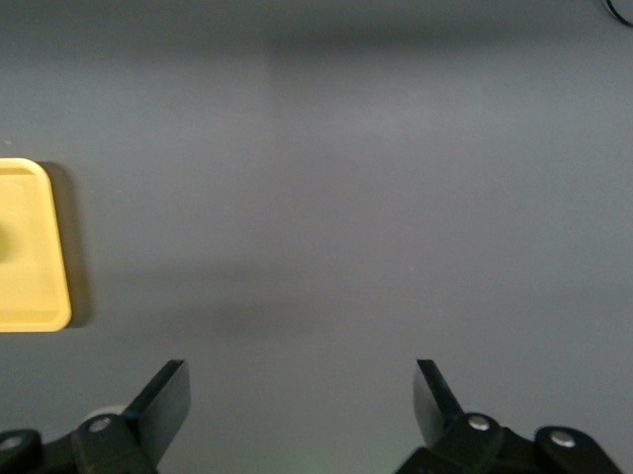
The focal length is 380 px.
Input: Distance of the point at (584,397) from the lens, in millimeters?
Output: 628 mm
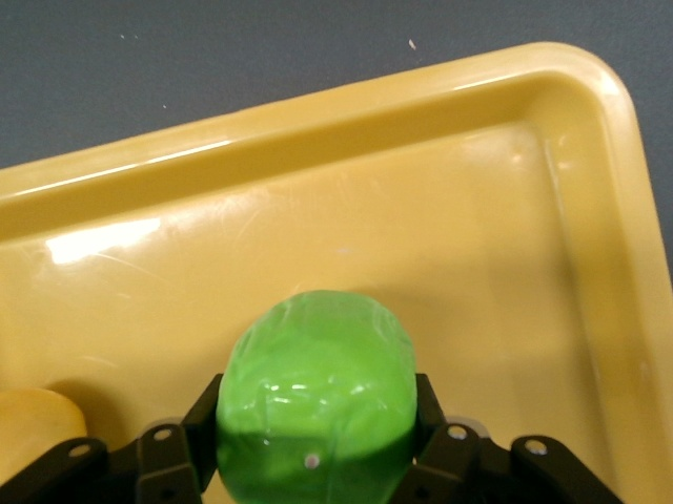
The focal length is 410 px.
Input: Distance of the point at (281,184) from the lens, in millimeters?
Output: 189 mm
